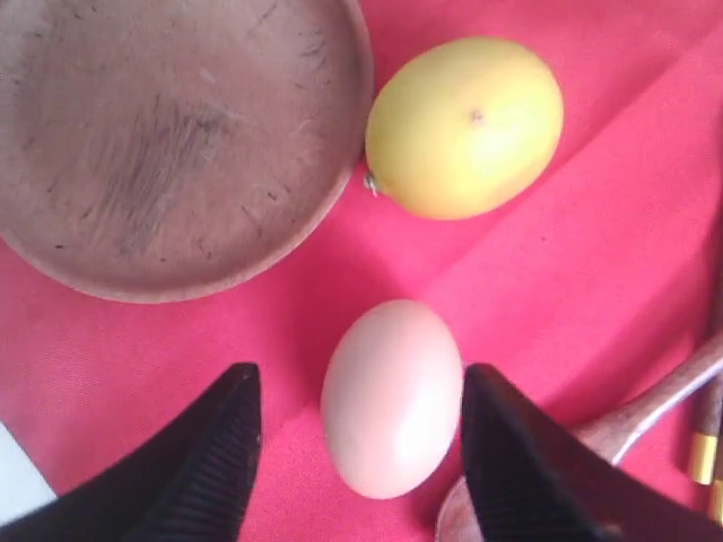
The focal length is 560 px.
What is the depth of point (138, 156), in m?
0.202
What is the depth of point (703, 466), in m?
0.177
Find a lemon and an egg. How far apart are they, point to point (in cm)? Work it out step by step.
Lemon: pixel (463, 123), depth ≈ 15.3 cm
Egg: pixel (391, 395), depth ≈ 15.3 cm
Offset across the image ≈ 7.7 cm
Depth offset = 15.3 - 15.3 = 0.0 cm
Total distance = sqrt(offset across the image^2 + depth offset^2) = sqrt(7.7^2 + 0.0^2) = 7.7 cm
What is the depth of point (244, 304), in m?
0.198
